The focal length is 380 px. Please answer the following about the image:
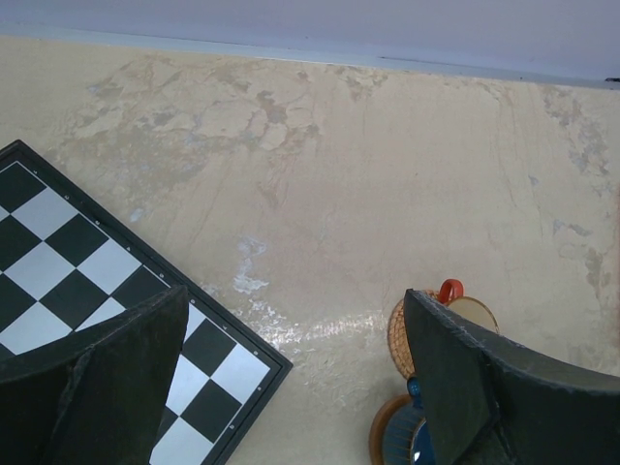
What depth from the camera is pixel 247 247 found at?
0.379 metres

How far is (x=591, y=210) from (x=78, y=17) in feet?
2.323

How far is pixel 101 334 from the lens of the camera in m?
0.094

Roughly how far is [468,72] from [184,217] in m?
0.482

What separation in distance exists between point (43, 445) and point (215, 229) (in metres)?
0.316

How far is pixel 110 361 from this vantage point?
0.293ft

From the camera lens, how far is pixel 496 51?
1.917 ft

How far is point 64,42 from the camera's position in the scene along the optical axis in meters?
0.400

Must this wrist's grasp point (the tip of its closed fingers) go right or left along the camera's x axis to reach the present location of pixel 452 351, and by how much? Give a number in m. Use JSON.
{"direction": "right", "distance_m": 0.044}

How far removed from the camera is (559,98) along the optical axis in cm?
62.1

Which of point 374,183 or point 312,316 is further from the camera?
point 374,183

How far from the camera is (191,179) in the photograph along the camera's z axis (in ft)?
1.268

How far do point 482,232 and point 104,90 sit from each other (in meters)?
0.465

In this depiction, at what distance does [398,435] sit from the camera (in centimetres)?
31.1

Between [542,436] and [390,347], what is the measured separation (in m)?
0.335

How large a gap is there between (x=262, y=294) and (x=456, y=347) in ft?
0.942

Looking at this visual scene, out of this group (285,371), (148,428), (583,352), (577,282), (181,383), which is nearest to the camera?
(148,428)

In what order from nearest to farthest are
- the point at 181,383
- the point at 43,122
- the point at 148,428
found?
the point at 148,428 → the point at 181,383 → the point at 43,122

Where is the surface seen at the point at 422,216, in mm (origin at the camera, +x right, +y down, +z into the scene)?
(129, -23, 455)

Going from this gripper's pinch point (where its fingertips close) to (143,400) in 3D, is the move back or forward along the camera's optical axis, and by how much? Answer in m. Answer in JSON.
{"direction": "back", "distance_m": 0.041}

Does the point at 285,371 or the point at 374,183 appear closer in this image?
the point at 285,371

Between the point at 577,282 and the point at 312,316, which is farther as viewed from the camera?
the point at 577,282

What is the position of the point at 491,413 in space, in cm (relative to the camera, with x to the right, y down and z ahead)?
(3.6, 3.7, 7.7)

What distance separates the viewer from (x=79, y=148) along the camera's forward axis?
1.195 feet

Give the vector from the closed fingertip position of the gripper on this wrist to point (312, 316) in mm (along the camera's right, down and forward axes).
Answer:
(4, 55, 226)

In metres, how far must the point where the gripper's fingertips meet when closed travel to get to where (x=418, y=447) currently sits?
0.219

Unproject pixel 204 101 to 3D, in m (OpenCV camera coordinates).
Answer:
(-0.126, -0.151, 0.424)
